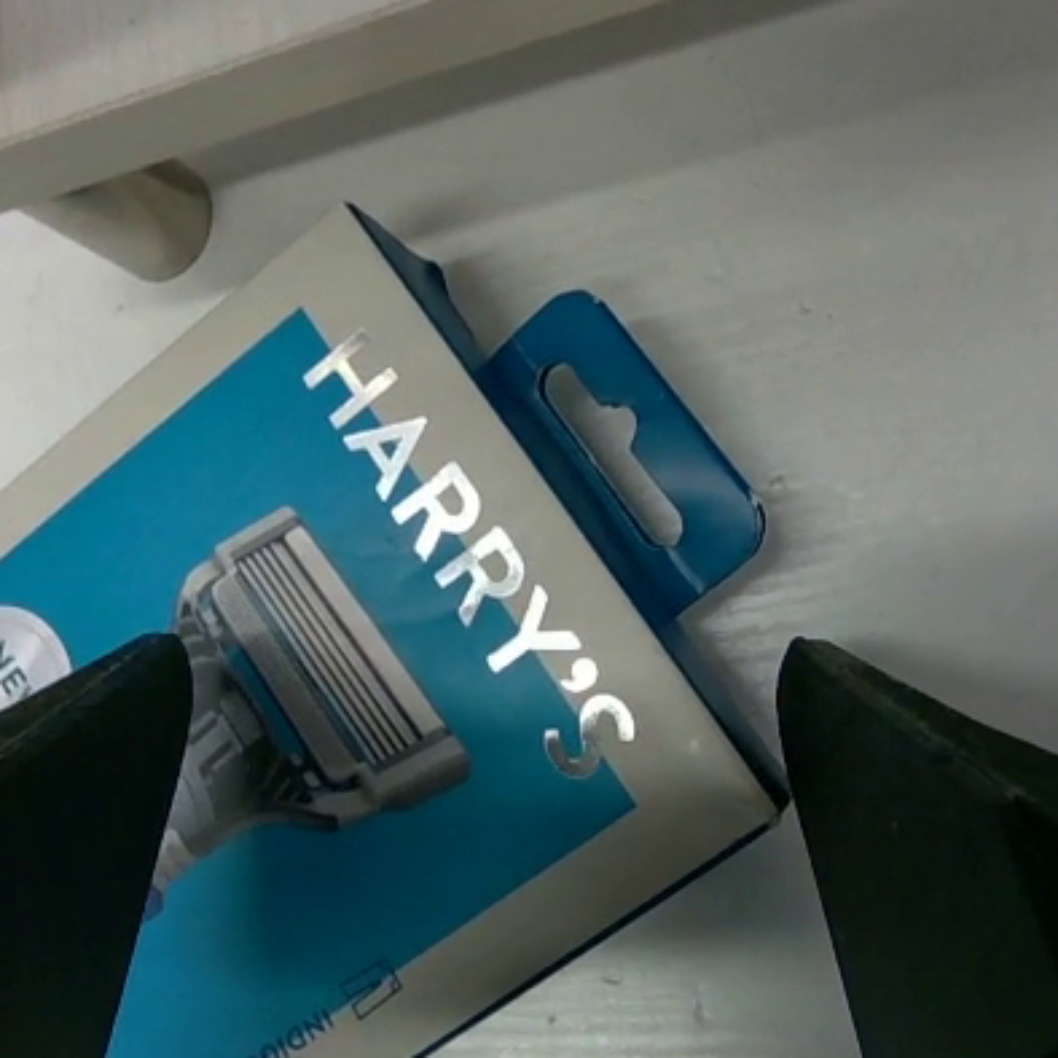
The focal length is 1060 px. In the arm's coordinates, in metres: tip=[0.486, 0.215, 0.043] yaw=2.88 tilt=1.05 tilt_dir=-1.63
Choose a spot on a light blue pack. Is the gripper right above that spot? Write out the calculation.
Light blue pack: pixel (468, 750)
Spot straight below the gripper: (462, 645)
Gap right in the image ≈ 0.001 m
Gap up in the image ≈ -0.014 m
Image right, in the arm's axes = (cos(yaw), sin(yaw)) = (cos(2.88), sin(2.88)) = (-0.966, 0.259)
Image up, in the arm's axes = (-sin(yaw), cos(yaw)) = (-0.259, -0.966)
Move = gap right · image right + gap up · image up = 0.001 · (-0.966, 0.259) + (-0.014) · (-0.259, -0.966) = (0.003, 0.014) m
Goal = tip + move = (0.486, 0.215) + (0.003, 0.014) = (0.489, 0.229) m
Length of the move = √(0.003² + 0.014²) = 0.014 m
Lined up (within 0.02 m)? 0.014 < 0.02, so yes
